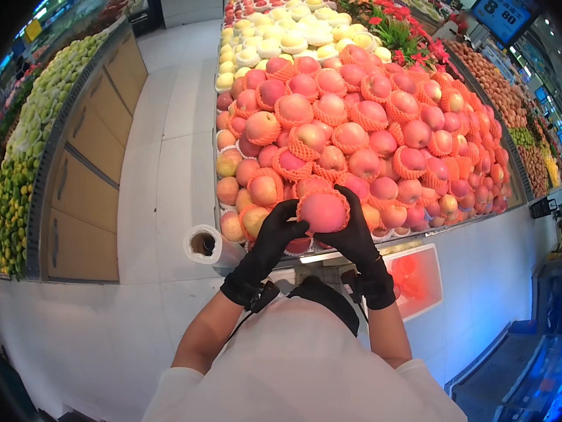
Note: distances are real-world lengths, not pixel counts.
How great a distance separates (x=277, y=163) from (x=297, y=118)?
12.7 centimetres

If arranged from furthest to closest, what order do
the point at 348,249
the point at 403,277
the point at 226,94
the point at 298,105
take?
the point at 403,277 > the point at 226,94 > the point at 298,105 > the point at 348,249

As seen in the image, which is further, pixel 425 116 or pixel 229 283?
pixel 425 116

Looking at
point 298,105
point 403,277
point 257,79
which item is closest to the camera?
point 298,105

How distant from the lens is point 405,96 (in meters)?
0.47

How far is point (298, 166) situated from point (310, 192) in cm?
14.4

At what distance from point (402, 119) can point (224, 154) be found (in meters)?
0.53

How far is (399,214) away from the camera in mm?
578

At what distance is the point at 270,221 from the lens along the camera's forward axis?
41.2cm

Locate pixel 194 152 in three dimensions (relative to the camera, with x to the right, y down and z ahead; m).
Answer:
(-0.771, -0.520, 1.772)

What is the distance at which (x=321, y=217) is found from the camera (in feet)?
1.19

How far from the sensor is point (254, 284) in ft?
1.26

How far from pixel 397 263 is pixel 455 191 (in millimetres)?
504

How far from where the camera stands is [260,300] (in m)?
0.42

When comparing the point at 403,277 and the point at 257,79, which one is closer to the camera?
the point at 257,79

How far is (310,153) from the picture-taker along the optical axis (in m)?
0.52

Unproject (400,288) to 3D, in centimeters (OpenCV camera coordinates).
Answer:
(59.4, 38.2, 92.0)

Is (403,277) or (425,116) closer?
(425,116)

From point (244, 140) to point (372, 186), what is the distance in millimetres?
385

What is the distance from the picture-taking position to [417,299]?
90.6 centimetres

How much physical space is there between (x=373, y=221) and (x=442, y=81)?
2.295 feet

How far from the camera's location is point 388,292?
35.2 cm

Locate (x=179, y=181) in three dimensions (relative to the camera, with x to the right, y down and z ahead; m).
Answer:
(-0.893, -0.267, 1.754)
